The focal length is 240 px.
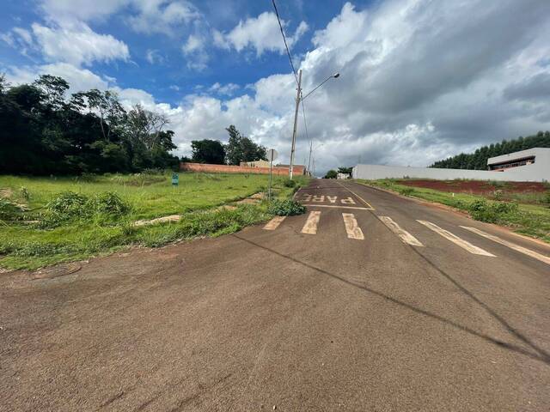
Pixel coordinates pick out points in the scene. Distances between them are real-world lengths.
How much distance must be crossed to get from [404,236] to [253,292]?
212 inches

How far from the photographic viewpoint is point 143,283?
144 inches

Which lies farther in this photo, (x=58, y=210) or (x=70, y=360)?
(x=58, y=210)

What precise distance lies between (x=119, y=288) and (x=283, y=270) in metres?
2.57

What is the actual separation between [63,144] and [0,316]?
153 feet

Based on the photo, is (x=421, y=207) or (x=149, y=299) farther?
(x=421, y=207)

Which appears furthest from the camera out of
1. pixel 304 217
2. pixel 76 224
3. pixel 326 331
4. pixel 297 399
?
pixel 304 217

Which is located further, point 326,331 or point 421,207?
point 421,207

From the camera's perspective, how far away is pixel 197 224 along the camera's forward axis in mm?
6879

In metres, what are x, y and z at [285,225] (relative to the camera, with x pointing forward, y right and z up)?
(7.93, 0.36, -0.65)

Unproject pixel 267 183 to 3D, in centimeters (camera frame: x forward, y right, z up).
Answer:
(2708, -84, 261)

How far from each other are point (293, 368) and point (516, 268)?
18.4 ft

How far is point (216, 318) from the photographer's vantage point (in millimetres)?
2826

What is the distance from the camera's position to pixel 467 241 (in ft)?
22.4

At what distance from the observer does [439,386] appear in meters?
1.95

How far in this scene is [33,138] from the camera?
104 ft

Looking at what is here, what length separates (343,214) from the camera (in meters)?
10.3

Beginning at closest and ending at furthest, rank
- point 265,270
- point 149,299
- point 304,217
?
point 149,299, point 265,270, point 304,217

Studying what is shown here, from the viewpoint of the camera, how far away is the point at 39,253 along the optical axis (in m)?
4.73

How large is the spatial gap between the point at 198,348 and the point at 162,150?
6266cm

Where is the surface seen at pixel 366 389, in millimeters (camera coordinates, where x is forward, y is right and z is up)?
(1902, 738, -1480)

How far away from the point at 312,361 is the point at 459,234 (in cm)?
789

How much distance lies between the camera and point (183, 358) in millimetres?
2174
